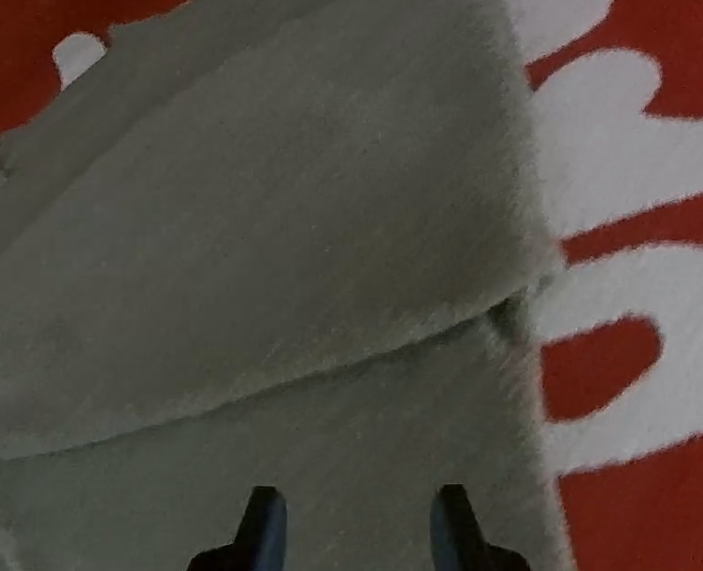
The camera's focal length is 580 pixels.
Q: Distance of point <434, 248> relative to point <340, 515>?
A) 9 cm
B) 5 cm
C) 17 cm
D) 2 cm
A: A)
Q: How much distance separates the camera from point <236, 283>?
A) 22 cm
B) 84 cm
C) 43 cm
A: A)
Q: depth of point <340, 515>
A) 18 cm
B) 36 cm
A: A)
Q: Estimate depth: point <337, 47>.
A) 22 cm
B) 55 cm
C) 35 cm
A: A)
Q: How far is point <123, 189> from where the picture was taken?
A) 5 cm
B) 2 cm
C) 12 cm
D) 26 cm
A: D)
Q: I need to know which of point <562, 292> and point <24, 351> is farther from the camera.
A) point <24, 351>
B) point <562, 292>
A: A)
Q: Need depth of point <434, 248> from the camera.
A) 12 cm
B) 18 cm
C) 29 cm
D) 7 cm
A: B)
